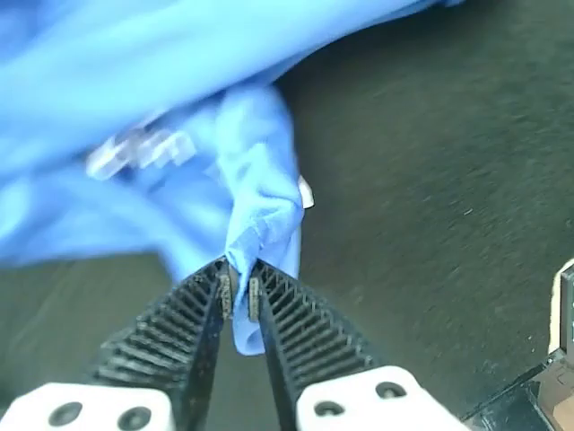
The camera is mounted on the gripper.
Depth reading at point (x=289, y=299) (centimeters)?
Roughly 11.5 centimeters.
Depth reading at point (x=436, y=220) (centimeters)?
Roughly 20.8 centimeters.
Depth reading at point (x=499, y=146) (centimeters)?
Roughly 20.2 centimeters.
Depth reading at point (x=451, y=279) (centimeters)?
Roughly 21.3 centimeters.
